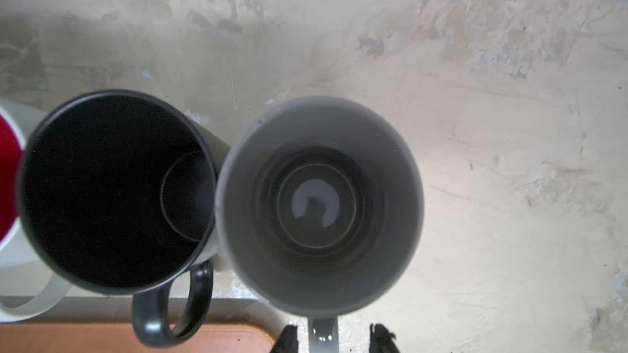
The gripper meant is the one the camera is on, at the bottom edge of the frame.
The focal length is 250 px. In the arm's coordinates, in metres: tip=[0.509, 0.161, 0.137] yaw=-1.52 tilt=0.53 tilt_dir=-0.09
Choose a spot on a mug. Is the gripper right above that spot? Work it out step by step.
Mug: pixel (121, 164)
Spot straight below the gripper: (329, 327)
Gap right in the image: about -0.114 m
Gap up in the image: about 0.072 m
Image right, in the arm's axes = (cos(yaw), sin(yaw)) = (cos(-1.52), sin(-1.52)) = (0.051, -0.999)
Image up, in the arm's axes = (-sin(yaw), cos(yaw)) = (0.999, 0.051)
Move = gap right * image right + gap up * image up = -0.114 * (0.051, -0.999) + 0.072 * (0.999, 0.051) = (0.066, 0.118) m
Target = tip + move = (0.509, 0.161) + (0.066, 0.118) = (0.575, 0.279) m
Length of the move = sqrt(0.066^2 + 0.118^2) = 0.135 m
Lined up (within 0.02 m)? 0.135 >= 0.02, so no
